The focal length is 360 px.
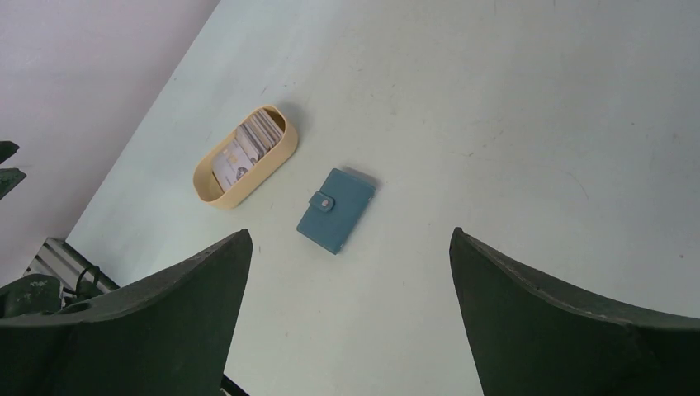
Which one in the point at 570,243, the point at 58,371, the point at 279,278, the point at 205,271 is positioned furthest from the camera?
the point at 279,278

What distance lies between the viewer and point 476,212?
16.84 inches

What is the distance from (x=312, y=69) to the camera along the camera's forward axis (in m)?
0.65

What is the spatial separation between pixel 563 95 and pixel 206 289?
0.48 meters

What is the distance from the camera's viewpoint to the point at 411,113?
20.54 inches

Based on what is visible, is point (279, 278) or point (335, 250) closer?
point (335, 250)

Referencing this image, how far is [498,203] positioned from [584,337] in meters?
0.38

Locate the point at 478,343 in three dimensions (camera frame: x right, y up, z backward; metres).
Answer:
(0.041, -0.048, -0.116)

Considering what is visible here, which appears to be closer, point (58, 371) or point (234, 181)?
point (58, 371)

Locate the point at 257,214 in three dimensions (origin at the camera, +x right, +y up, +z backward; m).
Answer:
(-0.152, -0.025, -0.563)

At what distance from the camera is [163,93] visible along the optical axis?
0.81 metres

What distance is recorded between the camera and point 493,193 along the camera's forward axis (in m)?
0.43

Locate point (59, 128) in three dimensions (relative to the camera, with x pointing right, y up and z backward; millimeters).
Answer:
(-612, 145, -732)

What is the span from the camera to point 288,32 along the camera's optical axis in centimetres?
71.7

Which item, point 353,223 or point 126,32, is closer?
point 353,223

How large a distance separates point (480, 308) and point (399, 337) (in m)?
0.32

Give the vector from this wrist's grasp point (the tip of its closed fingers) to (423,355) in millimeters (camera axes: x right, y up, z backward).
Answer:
(79, -156, -241)

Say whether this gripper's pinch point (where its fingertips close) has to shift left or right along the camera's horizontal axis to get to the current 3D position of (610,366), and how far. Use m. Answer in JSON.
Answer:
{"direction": "right", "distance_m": 0.044}

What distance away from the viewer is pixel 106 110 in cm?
79.1

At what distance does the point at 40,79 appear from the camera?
68.5 centimetres

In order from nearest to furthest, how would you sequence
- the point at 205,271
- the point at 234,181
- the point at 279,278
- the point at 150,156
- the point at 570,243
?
1. the point at 205,271
2. the point at 570,243
3. the point at 279,278
4. the point at 234,181
5. the point at 150,156

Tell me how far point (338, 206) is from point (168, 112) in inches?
20.59

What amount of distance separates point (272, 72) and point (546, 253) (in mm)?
564

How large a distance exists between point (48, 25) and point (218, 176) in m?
0.47

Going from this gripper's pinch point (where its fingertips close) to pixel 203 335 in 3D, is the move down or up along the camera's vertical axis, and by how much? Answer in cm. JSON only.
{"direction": "down", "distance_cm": 2.2}

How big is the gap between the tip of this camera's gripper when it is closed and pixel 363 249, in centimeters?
32.2

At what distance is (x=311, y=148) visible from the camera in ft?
1.88
